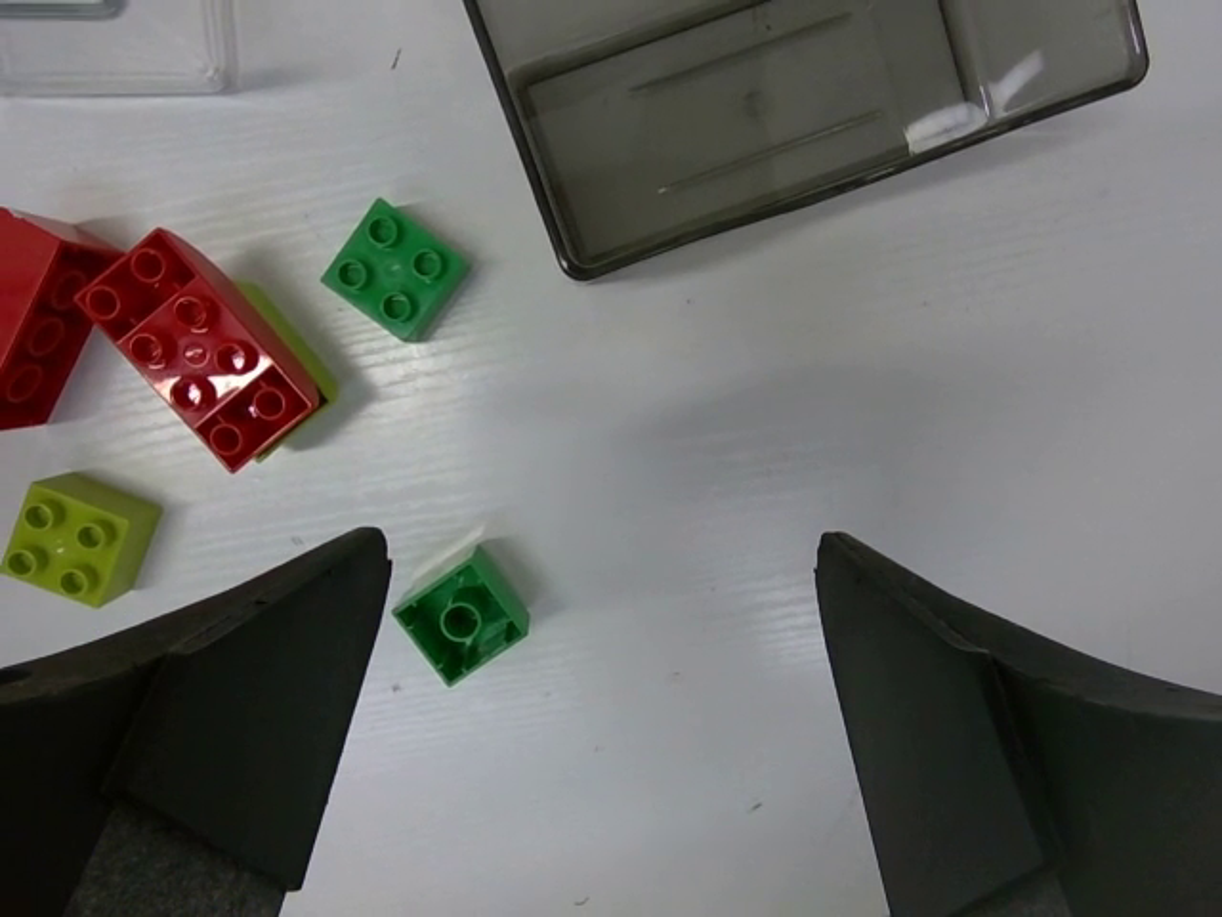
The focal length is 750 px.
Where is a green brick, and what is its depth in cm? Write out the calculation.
Pixel: (83, 533)
Endpoints: (60, 593), (102, 484)
Span in pixels = √((102 - 60)² + (593 - 484)²) = 117 px
Real span ≈ 3.5 cm
Distance = focal length × real span / span in pixels = 750 × 3.5 / 117 = 22.4 cm
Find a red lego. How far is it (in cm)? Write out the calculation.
Pixel: (176, 316)
Endpoints: (122, 258), (283, 434)
Span in pixels = √((283 - 122)² + (434 - 258)²) = 239 px
Real span ≈ 6.4 cm
Distance = focal length × real span / span in pixels = 750 × 6.4 / 239 = 20.1 cm
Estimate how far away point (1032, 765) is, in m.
0.069
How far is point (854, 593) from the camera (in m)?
0.124
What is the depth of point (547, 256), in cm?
24.8
